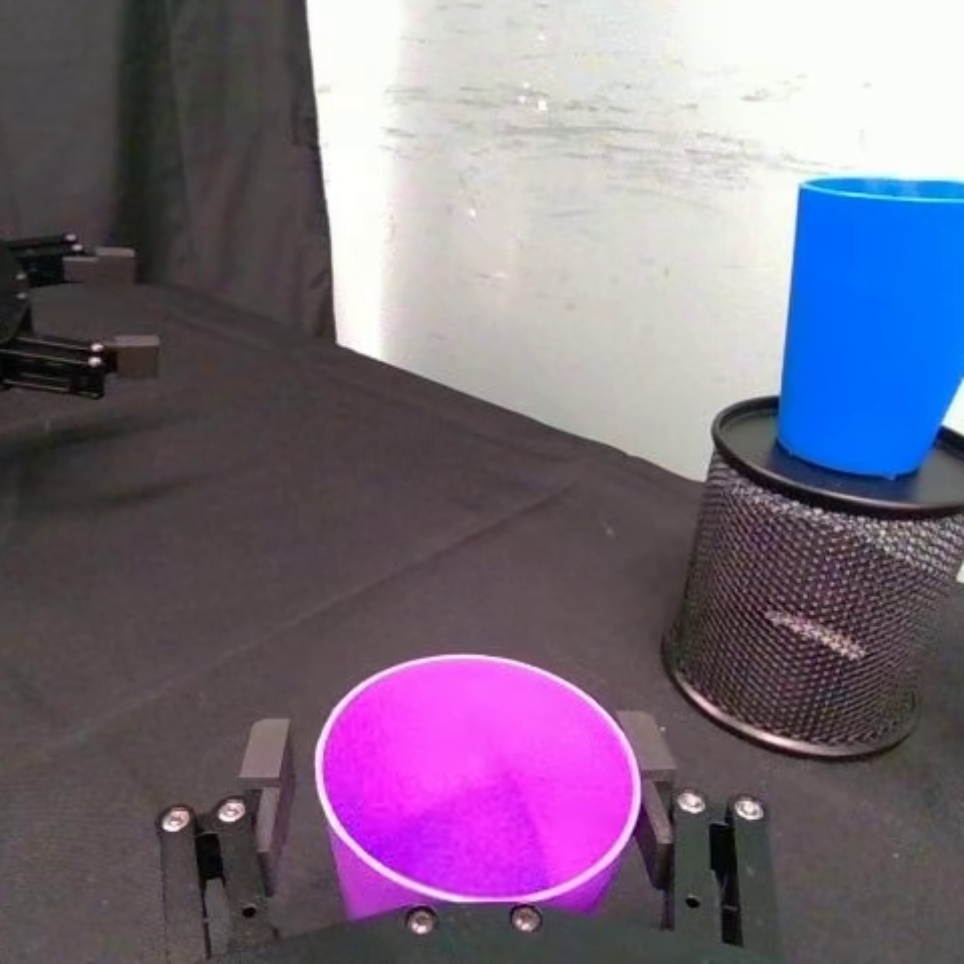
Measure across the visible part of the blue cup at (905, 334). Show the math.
Actual size ≈ 9.2 cm
Endpoints: (892, 477), (921, 181)
Apparent size = √((921 − 892)² + (477 − 181)²) = 297 px
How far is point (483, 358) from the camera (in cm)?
94.5
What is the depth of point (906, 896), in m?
0.217
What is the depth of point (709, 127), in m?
0.666
